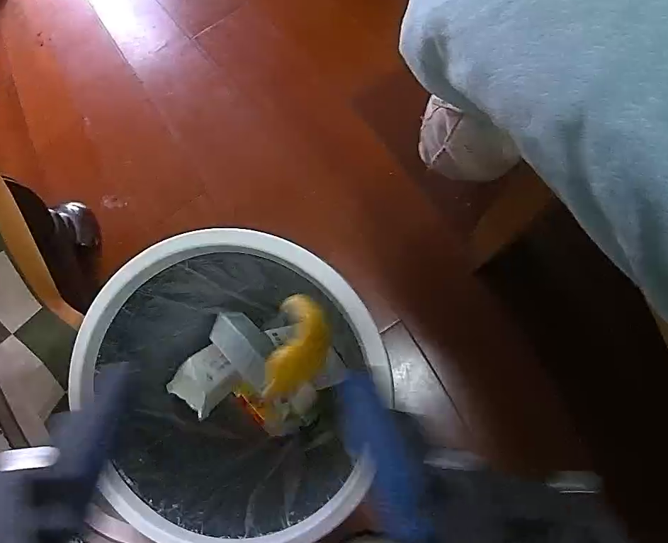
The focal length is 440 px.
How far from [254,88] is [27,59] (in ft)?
1.920

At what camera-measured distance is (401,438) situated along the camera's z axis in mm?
91

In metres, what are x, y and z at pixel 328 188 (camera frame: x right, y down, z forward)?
(-0.006, -0.111, 0.588)

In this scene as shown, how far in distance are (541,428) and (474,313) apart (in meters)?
0.181

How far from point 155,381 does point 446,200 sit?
41.7 cm

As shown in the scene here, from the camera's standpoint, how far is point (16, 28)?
0.751 metres

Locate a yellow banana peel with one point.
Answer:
[299,339]

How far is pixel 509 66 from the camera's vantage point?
12.7 centimetres

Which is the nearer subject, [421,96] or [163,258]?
[163,258]

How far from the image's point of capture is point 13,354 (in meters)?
0.286

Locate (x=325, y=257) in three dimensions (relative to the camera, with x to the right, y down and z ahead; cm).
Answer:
(-1.1, -1.8, 57.2)

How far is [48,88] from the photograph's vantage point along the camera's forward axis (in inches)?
27.22

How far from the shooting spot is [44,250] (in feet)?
1.537

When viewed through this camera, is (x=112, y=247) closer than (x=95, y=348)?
No

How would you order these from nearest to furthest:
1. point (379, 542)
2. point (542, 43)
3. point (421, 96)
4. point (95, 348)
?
point (542, 43) → point (95, 348) → point (379, 542) → point (421, 96)

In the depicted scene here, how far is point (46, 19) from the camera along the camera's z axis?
2.421ft

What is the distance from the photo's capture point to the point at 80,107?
668 millimetres

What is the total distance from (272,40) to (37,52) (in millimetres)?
563
